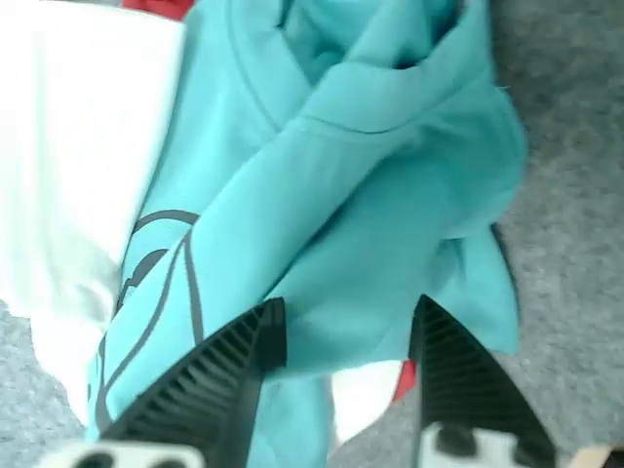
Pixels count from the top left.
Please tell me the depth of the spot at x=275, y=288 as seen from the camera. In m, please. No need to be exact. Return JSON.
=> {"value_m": 0.13}
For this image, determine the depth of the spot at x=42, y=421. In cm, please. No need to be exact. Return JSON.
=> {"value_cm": 31}
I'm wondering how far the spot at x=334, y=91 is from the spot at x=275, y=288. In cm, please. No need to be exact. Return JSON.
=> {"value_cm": 6}
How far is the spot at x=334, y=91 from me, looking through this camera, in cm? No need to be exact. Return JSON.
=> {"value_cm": 12}
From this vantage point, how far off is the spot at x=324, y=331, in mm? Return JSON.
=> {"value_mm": 132}
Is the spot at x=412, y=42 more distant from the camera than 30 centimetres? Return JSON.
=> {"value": false}
